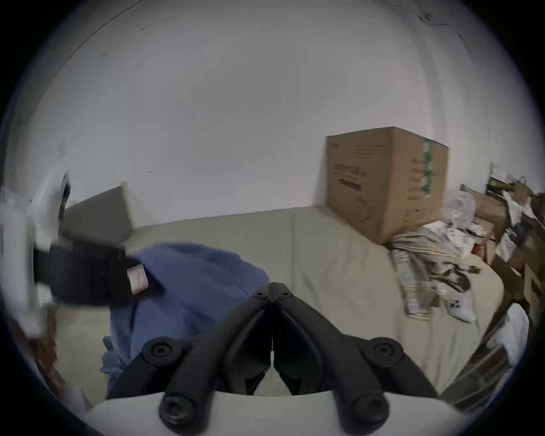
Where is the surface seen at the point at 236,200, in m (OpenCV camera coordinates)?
(-0.243, -0.119, 1.054)

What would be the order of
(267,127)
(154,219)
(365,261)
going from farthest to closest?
(154,219)
(267,127)
(365,261)

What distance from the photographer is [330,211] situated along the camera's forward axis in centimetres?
100.9

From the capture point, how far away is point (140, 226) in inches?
39.37

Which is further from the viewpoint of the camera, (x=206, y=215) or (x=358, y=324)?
(x=206, y=215)

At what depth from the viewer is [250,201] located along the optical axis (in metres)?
1.069

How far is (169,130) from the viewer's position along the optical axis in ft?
2.691

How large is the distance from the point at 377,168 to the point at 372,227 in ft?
0.862

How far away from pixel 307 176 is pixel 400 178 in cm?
63.8

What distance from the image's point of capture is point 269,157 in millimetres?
983

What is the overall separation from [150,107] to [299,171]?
1.167 m

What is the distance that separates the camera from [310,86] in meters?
0.824

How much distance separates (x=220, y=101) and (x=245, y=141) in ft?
1.056

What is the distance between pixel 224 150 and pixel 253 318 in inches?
40.37

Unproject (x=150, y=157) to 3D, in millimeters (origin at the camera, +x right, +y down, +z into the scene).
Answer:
(-846, -420, 855)

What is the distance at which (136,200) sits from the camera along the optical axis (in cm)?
93.6

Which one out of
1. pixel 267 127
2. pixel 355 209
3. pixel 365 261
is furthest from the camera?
pixel 267 127

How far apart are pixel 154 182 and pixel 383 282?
1364mm

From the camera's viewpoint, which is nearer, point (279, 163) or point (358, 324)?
point (358, 324)

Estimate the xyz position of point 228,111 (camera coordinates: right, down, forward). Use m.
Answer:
(-0.271, -0.666, 0.842)

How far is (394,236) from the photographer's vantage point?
560 mm

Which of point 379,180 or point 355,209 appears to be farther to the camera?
point 355,209

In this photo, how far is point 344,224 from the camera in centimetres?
80.6
